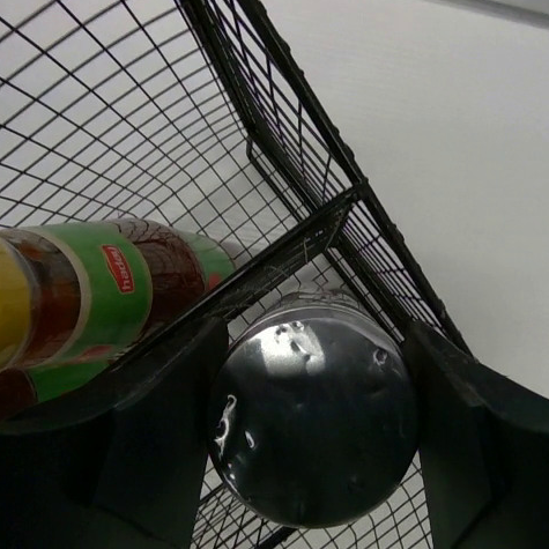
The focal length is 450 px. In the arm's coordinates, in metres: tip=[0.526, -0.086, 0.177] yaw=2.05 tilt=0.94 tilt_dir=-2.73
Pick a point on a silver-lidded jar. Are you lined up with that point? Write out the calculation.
Silver-lidded jar: at (313, 422)
Going straight down, the gripper lands at: (317, 330)
Gap right in the image ≈ -0.003 m
Gap up in the image ≈ -0.019 m
Image right, in the arm's axes = (cos(yaw), sin(yaw)) = (cos(2.05), sin(2.05)) = (-0.461, 0.887)
Image up, in the arm's axes = (-sin(yaw), cos(yaw)) = (-0.887, -0.461)
Move = gap right × image right + gap up × image up = -0.003 × (-0.461, 0.887) + (-0.019) × (-0.887, -0.461) = (0.018, 0.006) m
Goal = tip + move = (0.526, -0.086) + (0.018, 0.006) = (0.544, -0.080) m
Length of the move = √(0.018² + 0.006²) = 0.019 m
Lined up (within 0.02 m)? 0.019 < 0.02, so yes
